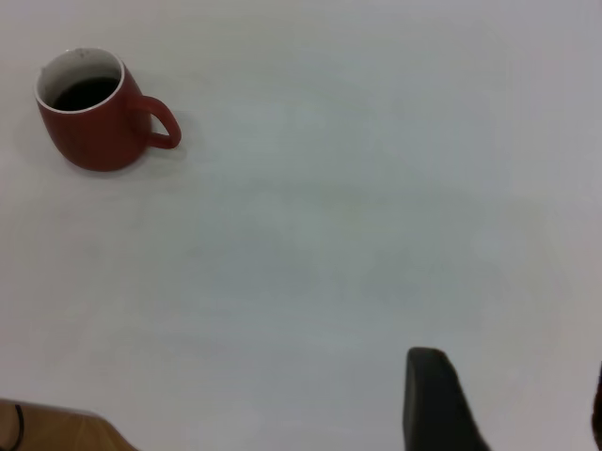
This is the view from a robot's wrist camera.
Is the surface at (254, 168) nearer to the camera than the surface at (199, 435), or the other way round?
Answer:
The surface at (199, 435)
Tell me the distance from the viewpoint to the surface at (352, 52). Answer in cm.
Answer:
66.1 centimeters
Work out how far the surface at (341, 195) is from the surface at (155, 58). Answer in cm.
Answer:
27.4 centimeters
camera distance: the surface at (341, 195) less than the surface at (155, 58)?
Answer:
Yes
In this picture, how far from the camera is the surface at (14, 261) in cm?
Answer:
52.5 centimeters
